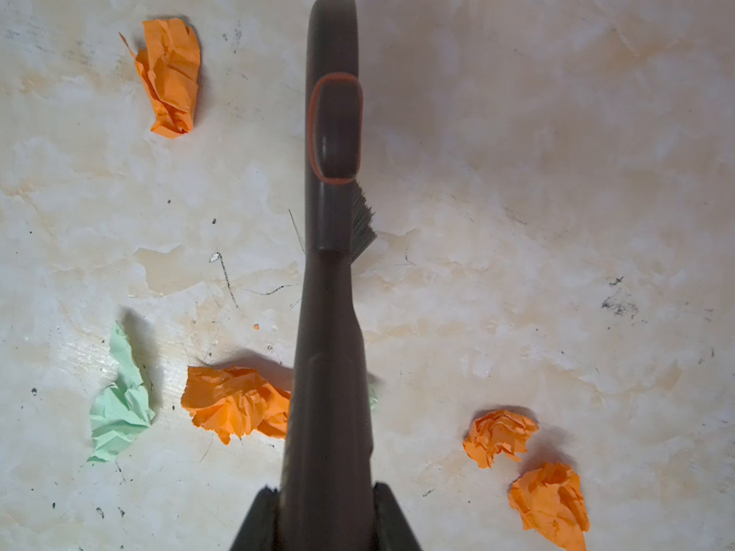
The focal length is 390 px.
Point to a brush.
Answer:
(334, 131)

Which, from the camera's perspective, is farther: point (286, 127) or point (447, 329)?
point (447, 329)

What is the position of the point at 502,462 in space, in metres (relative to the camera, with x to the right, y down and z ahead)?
(0.093, 0.124, 0.289)

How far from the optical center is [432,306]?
0.27 m

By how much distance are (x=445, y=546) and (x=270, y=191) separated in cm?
26.7

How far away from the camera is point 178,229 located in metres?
0.23

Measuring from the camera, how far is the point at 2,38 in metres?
0.20

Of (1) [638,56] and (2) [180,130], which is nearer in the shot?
(2) [180,130]

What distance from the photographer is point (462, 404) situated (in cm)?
27.9

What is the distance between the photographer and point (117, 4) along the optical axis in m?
0.21

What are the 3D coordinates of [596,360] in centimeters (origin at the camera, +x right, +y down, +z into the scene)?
(15.5, 5.5, 29.0)

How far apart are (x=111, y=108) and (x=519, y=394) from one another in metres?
0.31

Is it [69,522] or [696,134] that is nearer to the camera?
[69,522]

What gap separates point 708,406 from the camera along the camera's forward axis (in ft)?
1.01

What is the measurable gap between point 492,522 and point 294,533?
27.6 cm

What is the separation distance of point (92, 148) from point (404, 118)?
18.9 centimetres

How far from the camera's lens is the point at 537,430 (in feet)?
0.95

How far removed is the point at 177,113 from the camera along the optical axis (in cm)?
21.5
